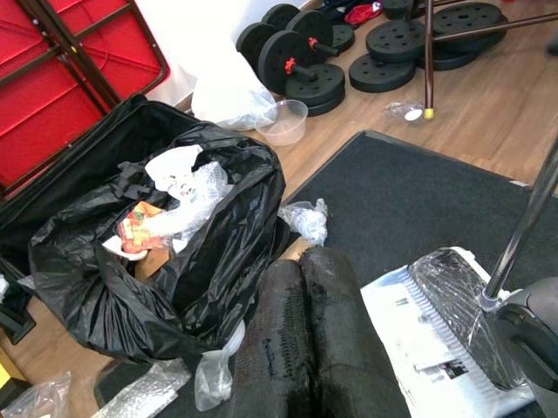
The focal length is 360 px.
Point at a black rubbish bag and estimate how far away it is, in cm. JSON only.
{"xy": [185, 313], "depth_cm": 65.5}
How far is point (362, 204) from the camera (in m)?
0.87
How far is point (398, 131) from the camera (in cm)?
101.0
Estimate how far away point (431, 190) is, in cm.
84.4
